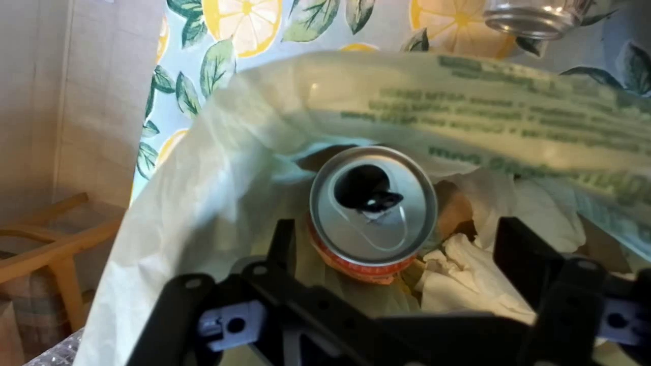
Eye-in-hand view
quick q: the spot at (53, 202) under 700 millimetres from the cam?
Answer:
No.
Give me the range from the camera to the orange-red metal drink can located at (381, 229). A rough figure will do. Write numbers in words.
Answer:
One hundred forty-six millimetres.
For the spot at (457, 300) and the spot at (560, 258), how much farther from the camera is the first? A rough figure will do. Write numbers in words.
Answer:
One hundred forty-three millimetres.
